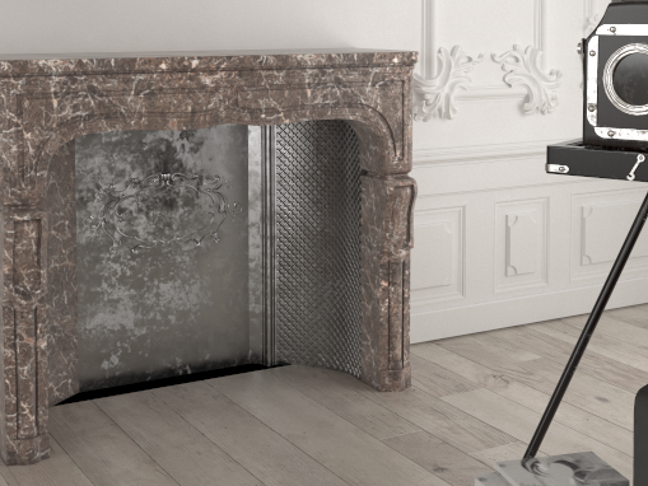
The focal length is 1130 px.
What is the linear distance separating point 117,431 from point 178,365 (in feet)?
1.97

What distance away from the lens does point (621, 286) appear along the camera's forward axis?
5.30 m

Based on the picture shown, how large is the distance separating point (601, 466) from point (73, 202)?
220cm

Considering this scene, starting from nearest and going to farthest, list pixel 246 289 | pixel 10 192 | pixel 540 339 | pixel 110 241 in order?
pixel 10 192, pixel 110 241, pixel 246 289, pixel 540 339

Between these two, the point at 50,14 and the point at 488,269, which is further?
the point at 488,269

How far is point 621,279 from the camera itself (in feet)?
17.4

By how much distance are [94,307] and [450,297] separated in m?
1.52

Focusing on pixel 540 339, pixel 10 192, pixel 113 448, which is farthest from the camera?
pixel 540 339

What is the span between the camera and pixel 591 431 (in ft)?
12.5

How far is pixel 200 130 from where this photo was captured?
4262 millimetres

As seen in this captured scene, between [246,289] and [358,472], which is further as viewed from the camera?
[246,289]

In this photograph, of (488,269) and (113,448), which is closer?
(113,448)

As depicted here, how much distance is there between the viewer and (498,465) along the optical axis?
103 inches

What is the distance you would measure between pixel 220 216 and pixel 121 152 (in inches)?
19.0

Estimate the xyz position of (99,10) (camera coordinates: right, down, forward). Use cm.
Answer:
(-78, -81, 387)

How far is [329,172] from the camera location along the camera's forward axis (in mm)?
4303

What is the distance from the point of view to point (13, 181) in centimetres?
337

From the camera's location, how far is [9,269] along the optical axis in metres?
3.42

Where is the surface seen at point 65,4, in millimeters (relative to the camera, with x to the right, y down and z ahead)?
(-891, -819, 3810)

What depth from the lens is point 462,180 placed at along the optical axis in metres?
4.74

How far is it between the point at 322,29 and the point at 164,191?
2.85 feet

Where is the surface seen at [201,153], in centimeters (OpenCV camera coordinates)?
(-47, -34, 428)

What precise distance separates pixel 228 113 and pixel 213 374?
3.88 feet
